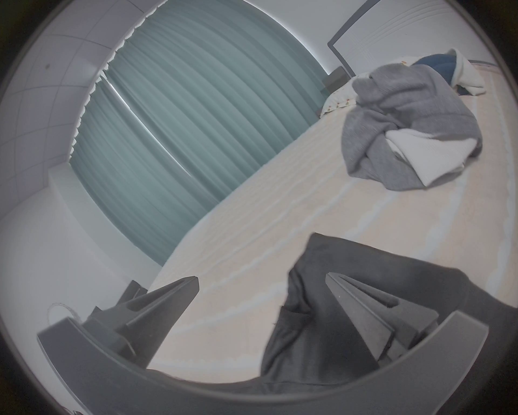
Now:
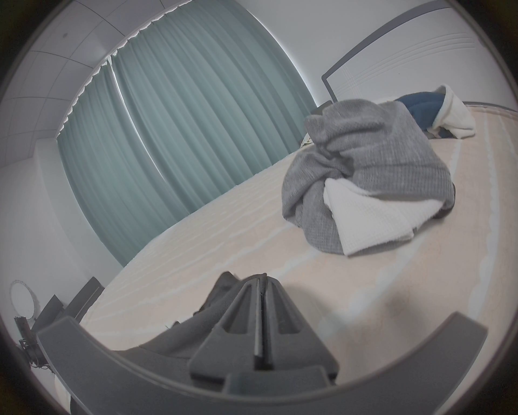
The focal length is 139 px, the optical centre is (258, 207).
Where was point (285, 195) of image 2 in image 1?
[348, 152]
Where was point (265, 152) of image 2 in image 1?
[284, 128]
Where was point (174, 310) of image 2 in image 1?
[259, 283]
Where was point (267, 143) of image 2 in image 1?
[285, 119]
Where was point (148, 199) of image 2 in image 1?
[176, 196]
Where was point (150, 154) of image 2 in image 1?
[170, 151]
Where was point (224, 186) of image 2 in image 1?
[249, 169]
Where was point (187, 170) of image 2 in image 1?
[209, 160]
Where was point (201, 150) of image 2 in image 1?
[219, 137]
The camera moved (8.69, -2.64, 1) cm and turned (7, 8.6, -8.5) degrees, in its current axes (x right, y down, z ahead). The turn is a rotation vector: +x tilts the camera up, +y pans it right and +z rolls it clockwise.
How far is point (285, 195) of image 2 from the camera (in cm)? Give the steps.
Match in image 1: (348, 152)
Lens distortion: too large to triangulate
Depth ≈ 21.8 cm
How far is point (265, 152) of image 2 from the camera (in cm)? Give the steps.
Match in image 1: (284, 128)
Lens distortion: too large to triangulate
Depth ≈ 126.4 cm
